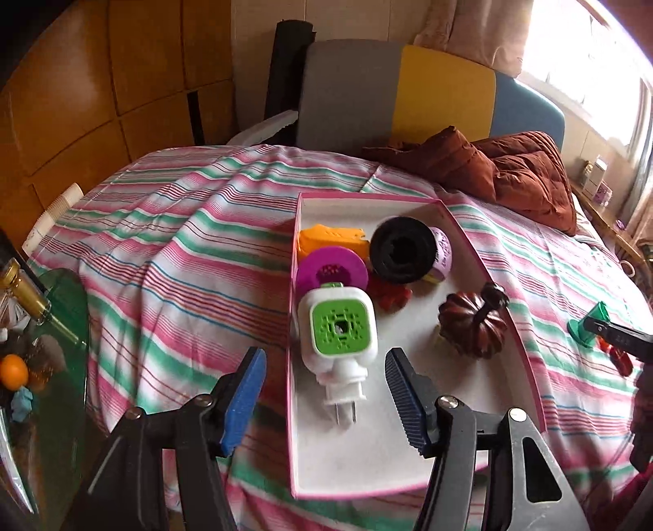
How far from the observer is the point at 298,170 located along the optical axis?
401mm

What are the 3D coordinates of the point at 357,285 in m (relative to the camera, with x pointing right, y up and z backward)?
(0.025, 0.000, -0.194)

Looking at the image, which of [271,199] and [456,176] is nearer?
[271,199]

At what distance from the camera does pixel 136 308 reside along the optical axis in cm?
20.7

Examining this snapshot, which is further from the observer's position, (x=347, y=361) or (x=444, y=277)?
(x=444, y=277)

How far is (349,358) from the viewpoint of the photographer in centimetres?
14.9

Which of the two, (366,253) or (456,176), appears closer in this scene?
(366,253)

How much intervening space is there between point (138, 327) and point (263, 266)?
0.144 meters

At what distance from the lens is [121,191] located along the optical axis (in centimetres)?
40.5

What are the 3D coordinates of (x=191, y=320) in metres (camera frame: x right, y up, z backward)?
(-0.123, -0.032, -0.208)

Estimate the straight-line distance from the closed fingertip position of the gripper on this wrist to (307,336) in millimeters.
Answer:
24

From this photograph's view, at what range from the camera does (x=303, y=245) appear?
9.38 inches

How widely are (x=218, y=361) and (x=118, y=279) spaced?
0.194m

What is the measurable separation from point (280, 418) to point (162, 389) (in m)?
0.102

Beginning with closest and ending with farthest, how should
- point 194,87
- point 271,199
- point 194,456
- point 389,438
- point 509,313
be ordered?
1. point 194,456
2. point 389,438
3. point 509,313
4. point 271,199
5. point 194,87

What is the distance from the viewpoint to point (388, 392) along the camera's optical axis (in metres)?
0.169

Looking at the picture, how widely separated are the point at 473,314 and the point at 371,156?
1.308ft

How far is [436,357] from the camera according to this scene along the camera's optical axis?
18.6 cm

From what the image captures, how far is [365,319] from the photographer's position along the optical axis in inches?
6.11

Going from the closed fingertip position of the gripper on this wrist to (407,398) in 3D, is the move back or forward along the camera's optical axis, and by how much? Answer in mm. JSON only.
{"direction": "back", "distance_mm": 47}

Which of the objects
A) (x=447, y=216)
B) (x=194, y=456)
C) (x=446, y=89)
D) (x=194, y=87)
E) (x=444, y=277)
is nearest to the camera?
(x=194, y=456)

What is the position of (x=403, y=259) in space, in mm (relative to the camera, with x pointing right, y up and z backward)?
(67, 22, -207)

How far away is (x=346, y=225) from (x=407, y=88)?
79.6 centimetres

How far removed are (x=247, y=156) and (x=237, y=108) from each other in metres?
1.049

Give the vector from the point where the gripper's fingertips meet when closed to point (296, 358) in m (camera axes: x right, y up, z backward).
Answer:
(-0.021, -0.018, -0.047)

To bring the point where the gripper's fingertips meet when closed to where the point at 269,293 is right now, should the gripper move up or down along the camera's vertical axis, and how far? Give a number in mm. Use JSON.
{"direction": "up", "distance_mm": 27}

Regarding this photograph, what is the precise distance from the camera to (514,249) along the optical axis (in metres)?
0.300
